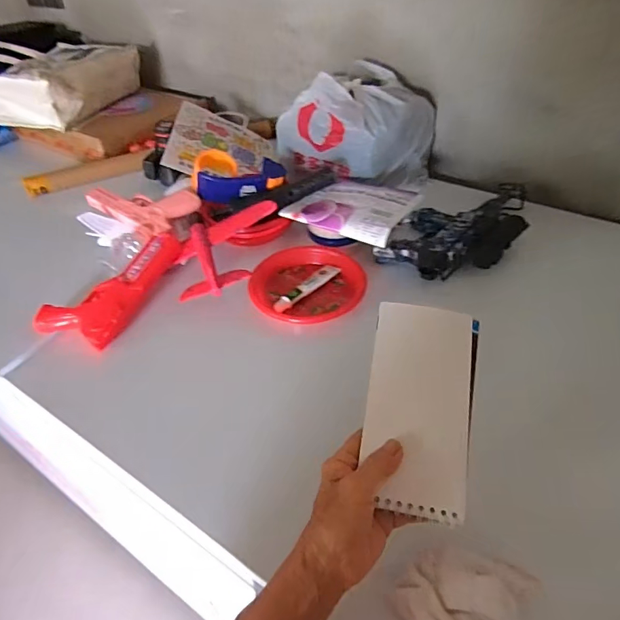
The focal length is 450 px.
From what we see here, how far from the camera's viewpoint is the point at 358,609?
368mm

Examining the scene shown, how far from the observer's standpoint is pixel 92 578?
1510mm

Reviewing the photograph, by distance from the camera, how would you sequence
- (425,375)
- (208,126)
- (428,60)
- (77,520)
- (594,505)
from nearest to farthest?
1. (425,375)
2. (594,505)
3. (428,60)
4. (208,126)
5. (77,520)

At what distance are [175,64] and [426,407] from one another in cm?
113.1

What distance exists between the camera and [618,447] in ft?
1.617

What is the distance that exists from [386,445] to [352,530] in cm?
7.1

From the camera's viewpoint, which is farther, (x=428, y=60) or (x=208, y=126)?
(x=208, y=126)

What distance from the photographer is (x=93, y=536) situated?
155.9cm

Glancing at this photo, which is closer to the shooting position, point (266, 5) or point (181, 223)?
point (181, 223)

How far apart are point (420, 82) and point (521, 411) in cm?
62.2

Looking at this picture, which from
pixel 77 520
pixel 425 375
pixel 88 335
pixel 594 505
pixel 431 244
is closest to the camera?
pixel 425 375

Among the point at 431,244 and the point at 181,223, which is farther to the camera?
the point at 181,223

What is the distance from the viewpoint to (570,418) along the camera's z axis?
0.542m

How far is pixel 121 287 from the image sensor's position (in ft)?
1.975

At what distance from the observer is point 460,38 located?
79.5 cm

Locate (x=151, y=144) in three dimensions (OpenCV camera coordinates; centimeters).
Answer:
(-35.0, -36.2, 99.7)

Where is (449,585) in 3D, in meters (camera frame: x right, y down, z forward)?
(0.108, 0.214, 0.352)

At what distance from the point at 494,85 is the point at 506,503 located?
2.222ft

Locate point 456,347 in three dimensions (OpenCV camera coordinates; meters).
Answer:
(0.129, 0.033, 0.405)

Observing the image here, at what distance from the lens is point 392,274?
695mm

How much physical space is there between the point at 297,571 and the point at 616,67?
810 millimetres

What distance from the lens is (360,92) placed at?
0.781m

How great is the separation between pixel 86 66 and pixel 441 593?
1.118 meters
